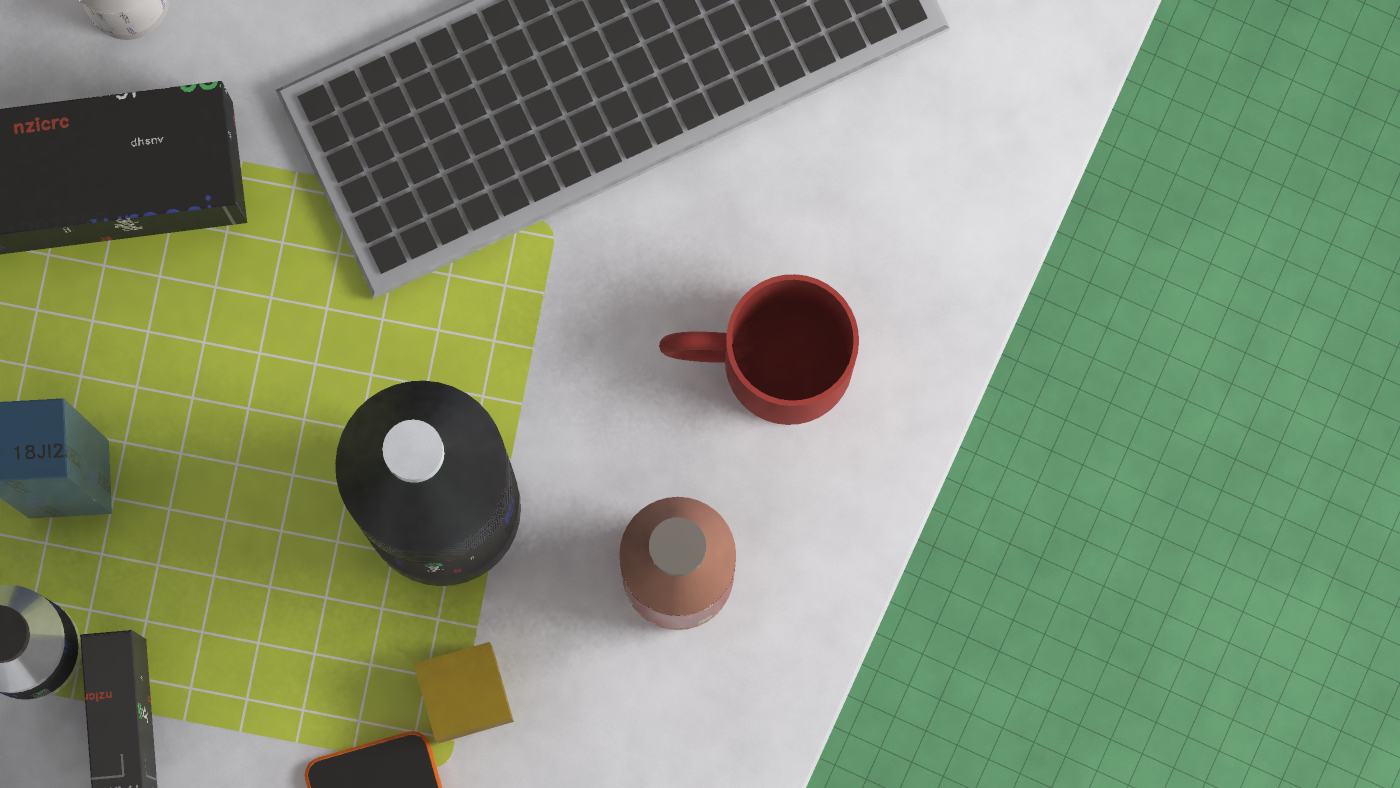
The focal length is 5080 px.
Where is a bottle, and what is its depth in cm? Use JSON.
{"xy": [677, 562], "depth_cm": 265.0}
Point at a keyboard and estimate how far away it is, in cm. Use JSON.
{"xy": [557, 107], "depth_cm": 284.9}
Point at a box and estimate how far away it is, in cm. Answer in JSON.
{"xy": [52, 460], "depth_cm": 263.4}
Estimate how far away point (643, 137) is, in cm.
284.7
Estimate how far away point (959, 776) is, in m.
3.508
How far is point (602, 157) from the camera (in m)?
2.845
